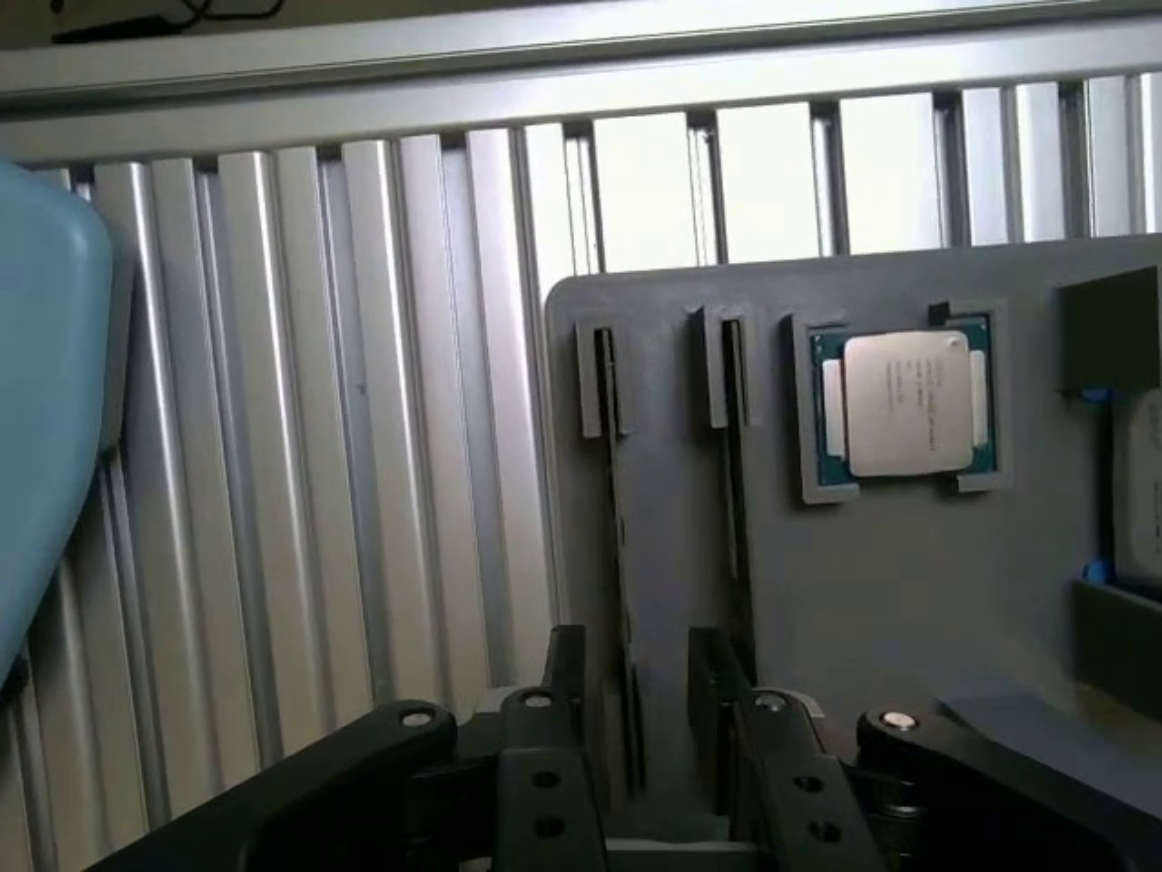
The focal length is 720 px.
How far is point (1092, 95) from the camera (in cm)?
23.2
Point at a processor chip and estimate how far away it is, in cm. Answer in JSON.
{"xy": [905, 380], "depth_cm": 21.2}
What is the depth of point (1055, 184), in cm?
23.3
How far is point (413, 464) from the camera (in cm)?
23.9
